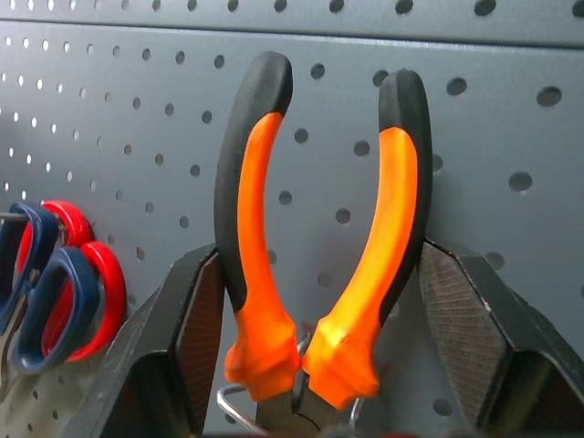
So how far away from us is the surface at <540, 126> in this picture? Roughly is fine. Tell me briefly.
Measured from the camera, the surface at <540, 126> is 4 in away.

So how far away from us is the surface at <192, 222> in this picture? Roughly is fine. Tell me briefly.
Measured from the camera, the surface at <192, 222> is 7 in away.

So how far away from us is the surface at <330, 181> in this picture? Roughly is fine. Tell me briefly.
Measured from the camera, the surface at <330, 181> is 5 in away.

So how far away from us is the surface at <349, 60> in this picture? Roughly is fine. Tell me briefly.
Measured from the camera, the surface at <349, 60> is 5 in away.

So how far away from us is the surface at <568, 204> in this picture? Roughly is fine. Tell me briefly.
Measured from the camera, the surface at <568, 204> is 4 in away.

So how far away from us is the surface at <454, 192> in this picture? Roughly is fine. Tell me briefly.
Measured from the camera, the surface at <454, 192> is 5 in away.

